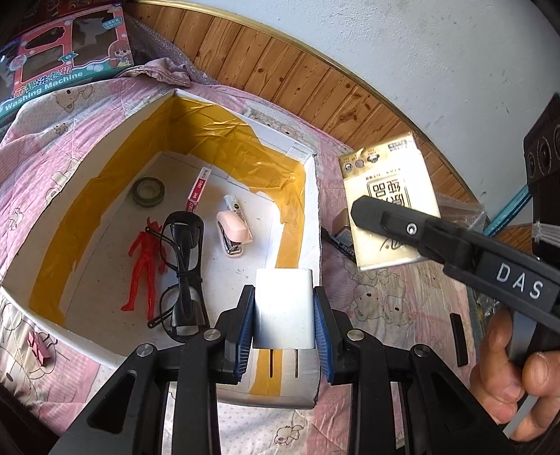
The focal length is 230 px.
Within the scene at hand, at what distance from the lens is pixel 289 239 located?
0.881 ft

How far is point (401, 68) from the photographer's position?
467 millimetres

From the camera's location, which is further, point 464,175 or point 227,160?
point 464,175

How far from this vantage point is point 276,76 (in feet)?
1.782

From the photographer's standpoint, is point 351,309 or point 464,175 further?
point 464,175

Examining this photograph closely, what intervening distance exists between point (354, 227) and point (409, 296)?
425 millimetres

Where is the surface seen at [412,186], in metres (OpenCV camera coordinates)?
(0.073, -0.023, 0.107)

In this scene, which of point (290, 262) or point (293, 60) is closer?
point (290, 262)

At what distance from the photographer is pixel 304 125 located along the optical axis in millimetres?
634

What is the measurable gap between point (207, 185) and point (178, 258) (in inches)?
6.00

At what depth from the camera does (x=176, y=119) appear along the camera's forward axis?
0.912 feet

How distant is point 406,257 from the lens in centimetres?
10.9

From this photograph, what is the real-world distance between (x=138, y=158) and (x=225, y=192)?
0.149m

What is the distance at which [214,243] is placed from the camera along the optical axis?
289 millimetres

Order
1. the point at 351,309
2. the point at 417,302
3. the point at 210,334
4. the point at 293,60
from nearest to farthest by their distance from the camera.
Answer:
the point at 210,334, the point at 351,309, the point at 417,302, the point at 293,60

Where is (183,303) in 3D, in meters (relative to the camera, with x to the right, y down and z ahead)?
(-0.097, 0.075, 0.203)

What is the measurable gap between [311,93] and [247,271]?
0.550 meters

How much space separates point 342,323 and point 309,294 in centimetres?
2.5

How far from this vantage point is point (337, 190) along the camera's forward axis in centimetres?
52.7

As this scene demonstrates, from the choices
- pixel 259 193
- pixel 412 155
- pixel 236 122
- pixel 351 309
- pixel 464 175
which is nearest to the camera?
pixel 412 155

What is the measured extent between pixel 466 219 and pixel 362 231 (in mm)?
1102

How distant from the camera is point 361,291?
1.212 feet

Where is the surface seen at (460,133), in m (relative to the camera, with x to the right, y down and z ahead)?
(0.649, -0.347, 0.569)
